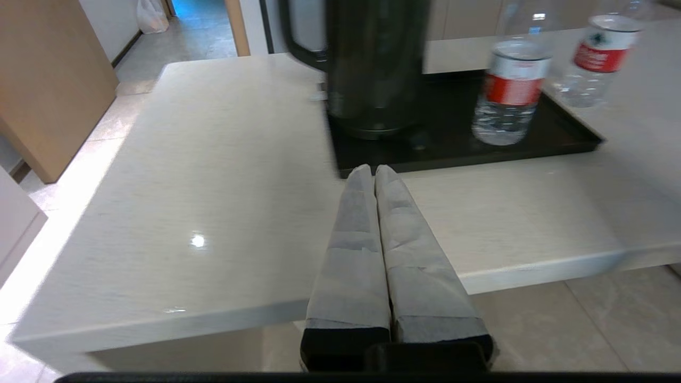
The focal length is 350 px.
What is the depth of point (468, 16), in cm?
186.8
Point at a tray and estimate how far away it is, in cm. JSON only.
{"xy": [433, 145], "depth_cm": 45.5}
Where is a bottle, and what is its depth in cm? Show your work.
Pixel: (521, 51)
Endpoints: (490, 63), (542, 78)
Span in the image = √((542 - 490)² + (78 - 63)²) = 54 px
Physical span ≈ 5.9 cm
Distance = focal length × physical span / span in the image = 350 × 5.9 / 54 = 38.2 cm
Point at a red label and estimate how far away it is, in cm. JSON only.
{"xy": [597, 60], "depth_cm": 47.3}
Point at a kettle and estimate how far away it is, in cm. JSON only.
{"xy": [370, 60], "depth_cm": 39.5}
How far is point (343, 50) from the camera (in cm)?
40.4
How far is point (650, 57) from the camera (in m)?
0.66
